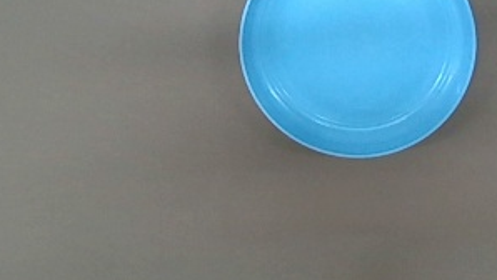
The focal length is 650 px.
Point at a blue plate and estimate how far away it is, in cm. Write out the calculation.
Location: (359, 27)
Edges: (240, 43), (476, 43)
Size in pixels = 476 - 240 = 236 px
True size ≈ 19.6 cm
Depth = focal length * true size / size in pixels = 650 * 19.6 / 236 = 54.0 cm
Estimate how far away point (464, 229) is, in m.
0.610
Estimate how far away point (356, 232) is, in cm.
61.5
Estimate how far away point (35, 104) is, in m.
0.588
